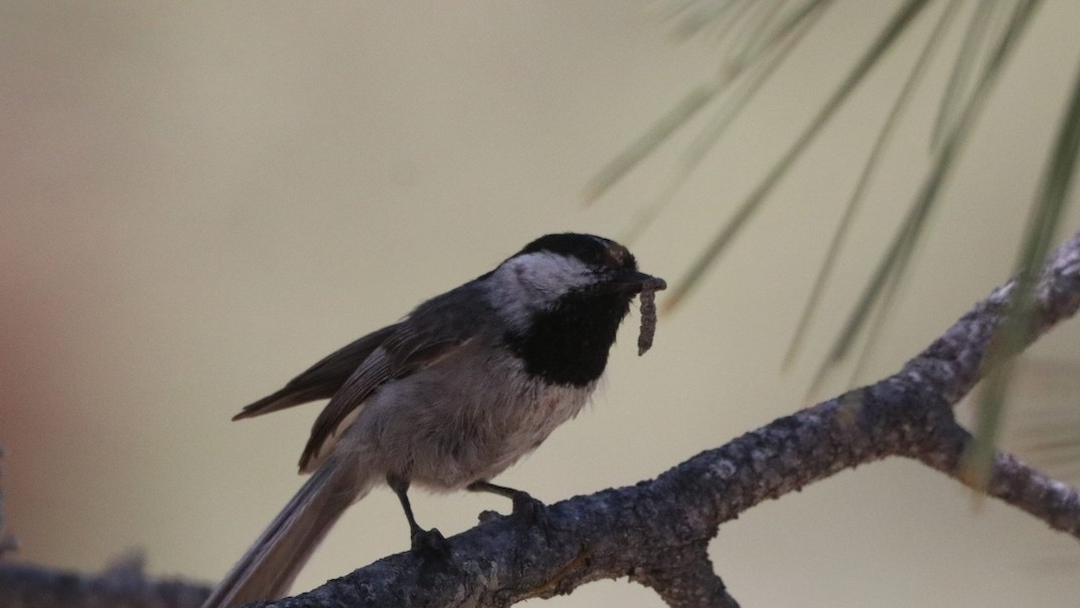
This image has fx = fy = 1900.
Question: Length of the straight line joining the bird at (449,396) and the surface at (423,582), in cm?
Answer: Close to 8.1 centimetres.

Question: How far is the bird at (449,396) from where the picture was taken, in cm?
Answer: Maybe 39.8 centimetres.

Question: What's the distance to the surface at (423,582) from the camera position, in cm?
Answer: Roughly 32.4 centimetres from the viewpoint.

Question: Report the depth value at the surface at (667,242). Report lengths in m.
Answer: Estimated at 0.495 metres.

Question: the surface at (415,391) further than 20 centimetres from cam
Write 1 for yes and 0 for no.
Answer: 1

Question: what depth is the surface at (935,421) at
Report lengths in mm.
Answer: The depth is 361 millimetres.

